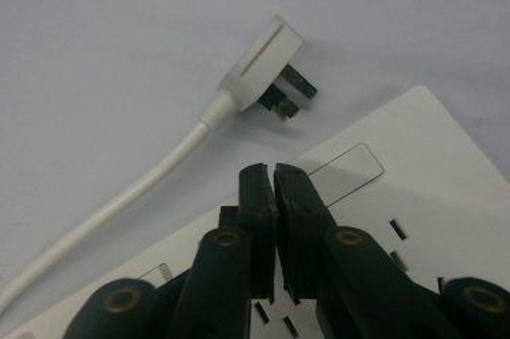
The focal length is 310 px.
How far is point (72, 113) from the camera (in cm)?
16.5
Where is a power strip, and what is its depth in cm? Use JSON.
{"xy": [411, 185], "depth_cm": 11.0}
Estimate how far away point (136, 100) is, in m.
0.161
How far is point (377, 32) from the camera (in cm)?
15.0
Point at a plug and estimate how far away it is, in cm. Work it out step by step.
Position in the image: (247, 87)
Endpoints: (236, 64), (294, 113)
Span in the image = sqrt((294 - 236)^2 + (113 - 64)^2) = 76 px
Real span ≈ 3.2 cm
Distance = focal length * real span / span in the image = 310 * 3.2 / 76 = 13.1 cm
